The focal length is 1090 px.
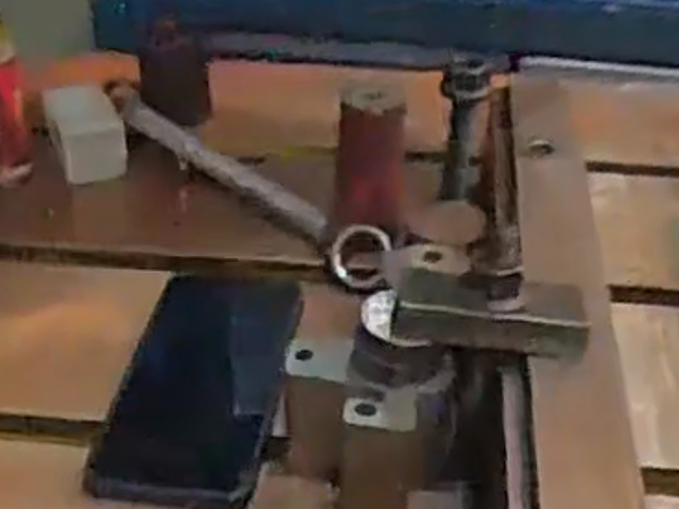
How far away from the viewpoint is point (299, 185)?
70.5 cm

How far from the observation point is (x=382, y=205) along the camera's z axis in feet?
2.06

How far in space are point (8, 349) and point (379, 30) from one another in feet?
2.37

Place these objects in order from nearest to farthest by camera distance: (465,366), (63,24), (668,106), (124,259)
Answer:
(465,366) < (124,259) < (668,106) < (63,24)

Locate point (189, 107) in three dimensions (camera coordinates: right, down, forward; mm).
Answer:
(-107, -104, 775)

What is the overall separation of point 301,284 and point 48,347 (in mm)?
141

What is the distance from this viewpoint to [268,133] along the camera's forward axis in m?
0.79

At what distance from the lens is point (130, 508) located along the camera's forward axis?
0.48 m

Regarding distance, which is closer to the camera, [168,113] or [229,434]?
[229,434]

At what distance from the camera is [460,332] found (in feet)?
1.48

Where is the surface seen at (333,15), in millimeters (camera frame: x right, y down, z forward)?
(-7, -255, 1174)

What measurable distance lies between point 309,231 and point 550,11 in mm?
606

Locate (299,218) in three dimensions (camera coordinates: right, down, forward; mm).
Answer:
(-25, -22, 676)

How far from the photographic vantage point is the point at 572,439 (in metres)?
0.41

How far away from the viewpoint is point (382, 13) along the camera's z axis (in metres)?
1.19

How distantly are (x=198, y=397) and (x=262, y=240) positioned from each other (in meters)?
0.15

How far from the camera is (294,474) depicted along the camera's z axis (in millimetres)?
495

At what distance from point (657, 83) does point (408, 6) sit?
367mm

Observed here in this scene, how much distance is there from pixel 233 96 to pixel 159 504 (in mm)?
411

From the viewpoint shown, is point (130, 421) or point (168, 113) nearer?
point (130, 421)

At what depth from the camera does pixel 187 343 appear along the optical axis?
0.55 meters

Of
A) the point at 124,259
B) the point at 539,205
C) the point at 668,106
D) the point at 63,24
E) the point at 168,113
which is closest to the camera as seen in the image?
the point at 539,205

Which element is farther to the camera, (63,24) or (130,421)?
(63,24)
